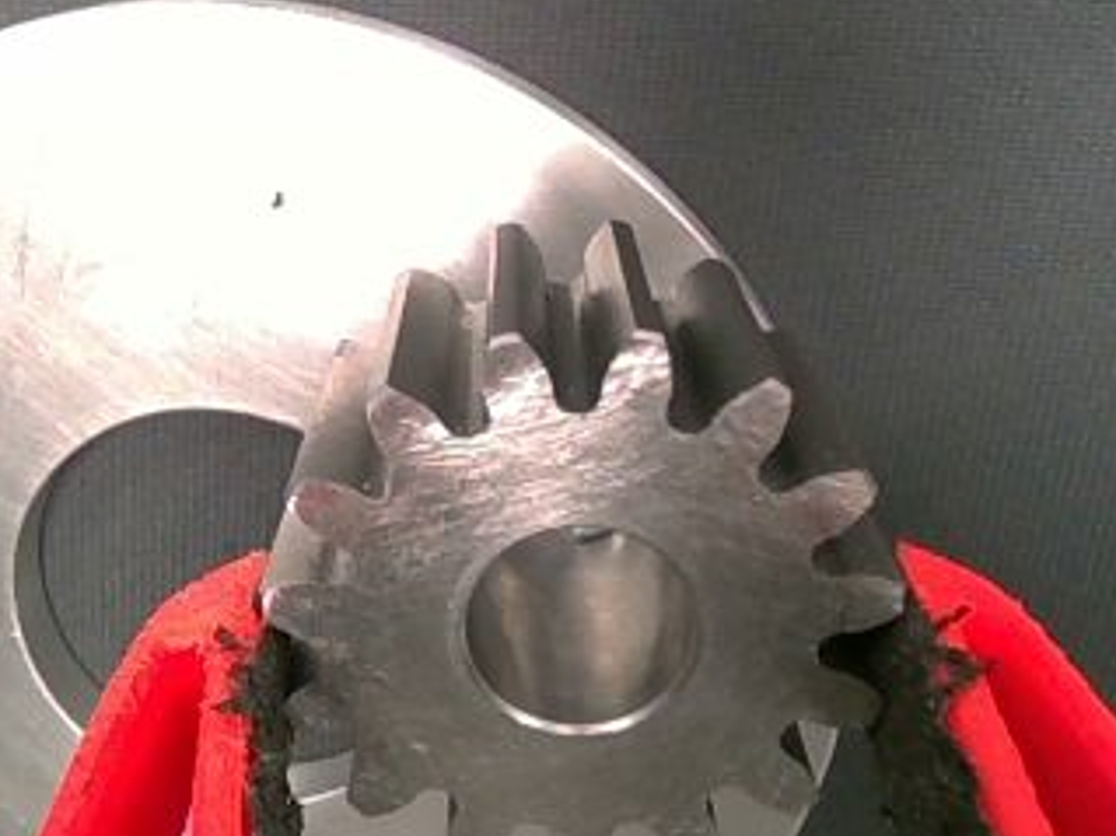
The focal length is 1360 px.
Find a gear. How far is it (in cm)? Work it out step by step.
Location: (582, 613)
Edge pixels: (304, 738), (816, 402)
Apparent size = √((816 - 304)² + (738 - 402)²) = 612 px
Real size ≈ 4.0 cm
Depth = focal length × real size / apparent size = 1360 × 4.0 / 612 = 8.9 cm
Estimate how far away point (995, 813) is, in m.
0.070
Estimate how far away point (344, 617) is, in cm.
8.5
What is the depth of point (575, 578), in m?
0.091
